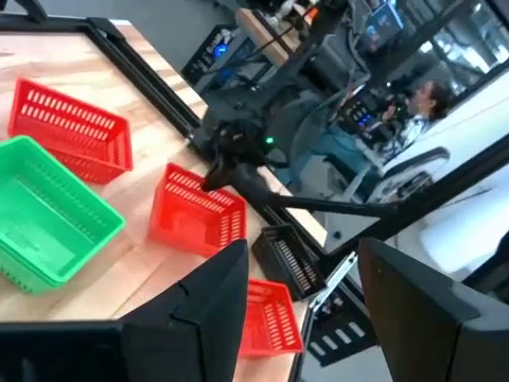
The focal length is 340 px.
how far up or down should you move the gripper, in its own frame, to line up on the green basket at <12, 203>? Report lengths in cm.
9.1 centimetres down

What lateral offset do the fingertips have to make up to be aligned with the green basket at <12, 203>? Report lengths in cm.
31.7 centimetres left

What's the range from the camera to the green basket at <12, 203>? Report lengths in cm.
~40.1 centimetres

